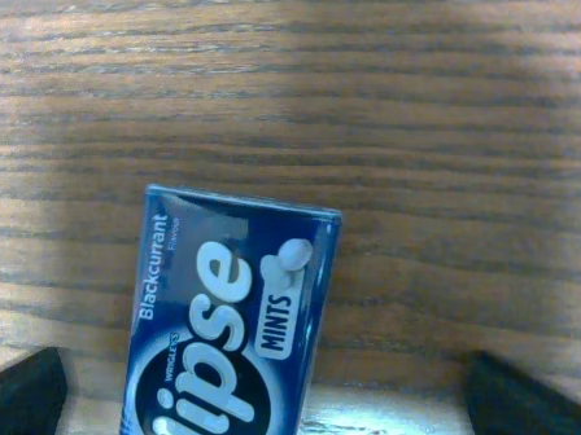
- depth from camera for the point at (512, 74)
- Approx. 97 millimeters.
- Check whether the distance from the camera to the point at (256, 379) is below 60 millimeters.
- No.
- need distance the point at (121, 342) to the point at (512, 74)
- Approx. 111 millimeters.
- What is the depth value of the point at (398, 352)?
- Approx. 100 millimeters.
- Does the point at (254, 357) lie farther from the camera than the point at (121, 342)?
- No.
